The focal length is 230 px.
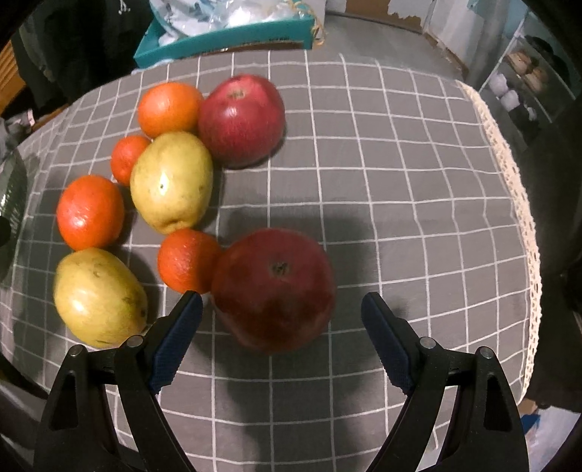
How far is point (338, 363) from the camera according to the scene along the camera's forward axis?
0.140 meters

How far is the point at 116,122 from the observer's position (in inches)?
7.57

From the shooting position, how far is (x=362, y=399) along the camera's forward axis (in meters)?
0.127

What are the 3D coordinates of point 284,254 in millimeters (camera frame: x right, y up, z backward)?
(-3, -9, -108)

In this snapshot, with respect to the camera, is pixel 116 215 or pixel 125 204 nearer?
pixel 116 215

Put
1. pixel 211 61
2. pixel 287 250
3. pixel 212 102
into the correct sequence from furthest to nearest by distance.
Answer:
pixel 211 61
pixel 212 102
pixel 287 250

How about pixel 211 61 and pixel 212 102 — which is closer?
pixel 212 102

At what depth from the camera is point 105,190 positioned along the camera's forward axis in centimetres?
13.4

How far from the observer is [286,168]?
0.614ft

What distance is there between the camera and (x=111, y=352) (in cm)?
6.0

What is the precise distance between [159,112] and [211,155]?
0.193 feet

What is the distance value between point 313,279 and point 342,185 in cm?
10.4

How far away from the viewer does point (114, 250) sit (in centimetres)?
16.2

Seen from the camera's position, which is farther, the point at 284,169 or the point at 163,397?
the point at 284,169

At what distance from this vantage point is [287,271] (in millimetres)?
103

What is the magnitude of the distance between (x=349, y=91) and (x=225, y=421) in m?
0.307

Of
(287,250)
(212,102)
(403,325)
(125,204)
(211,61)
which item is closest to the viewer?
(403,325)

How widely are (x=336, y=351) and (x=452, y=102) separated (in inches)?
11.31

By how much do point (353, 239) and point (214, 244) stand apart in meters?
0.100

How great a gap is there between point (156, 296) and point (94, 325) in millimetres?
61

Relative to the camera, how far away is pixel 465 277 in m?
0.154

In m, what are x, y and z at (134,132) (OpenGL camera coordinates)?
(-0.171, 0.113, -0.192)

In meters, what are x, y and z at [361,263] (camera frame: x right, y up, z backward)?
(0.052, -0.020, -0.164)
